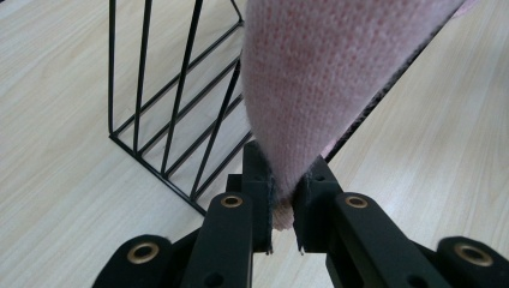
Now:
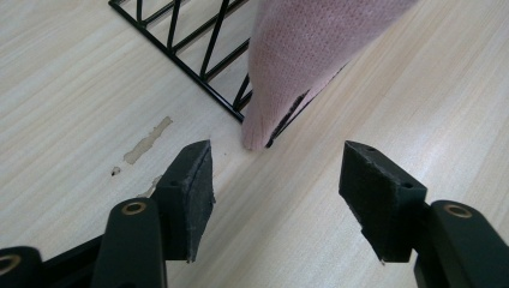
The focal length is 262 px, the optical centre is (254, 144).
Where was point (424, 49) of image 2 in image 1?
[374, 144]
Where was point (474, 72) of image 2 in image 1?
[417, 160]
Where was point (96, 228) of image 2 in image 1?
out of view
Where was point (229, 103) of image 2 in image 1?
hidden
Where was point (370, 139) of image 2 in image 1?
hidden
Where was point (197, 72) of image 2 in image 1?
[187, 191]
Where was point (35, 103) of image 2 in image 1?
[52, 238]
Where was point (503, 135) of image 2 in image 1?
[445, 214]
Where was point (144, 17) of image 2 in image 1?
[139, 145]
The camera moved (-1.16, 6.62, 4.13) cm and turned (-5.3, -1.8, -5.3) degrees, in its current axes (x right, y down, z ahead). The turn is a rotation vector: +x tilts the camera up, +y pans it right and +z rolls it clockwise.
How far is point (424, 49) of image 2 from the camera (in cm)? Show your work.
In image 1: (374, 144)
Lens distortion: small
Without the rotation = (374, 144) rotated by (5.3, 1.8, 5.3) degrees = (385, 131)
Parallax in y = 131 - 49 = 82 px
Pixels from centre = 131 - 144 = -13 px
Depth = (focal length * move down - pixels from centre * move ahead) / parallax = (262 * 6.62 - (-13) * 4.13) / 82 = (1734.44 - (-53.69)) / 82 = 1788.13 / 82 = 21.8 cm
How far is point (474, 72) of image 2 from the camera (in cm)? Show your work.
In image 1: (417, 160)
Lens distortion: small
Without the rotation = (417, 160) rotated by (5.3, 1.8, 5.3) degrees = (427, 151)
Parallax in y = 151 - 72 = 79 px
Pixels from centre = 151 - 144 = 7 px
Depth = (focal length * move down - pixels from centre * move ahead) / parallax = (262 * 6.62 - 7 * 4.13) / 79 = (1734.44 - 28.91) / 79 = 1705.53 / 79 = 21.6 cm
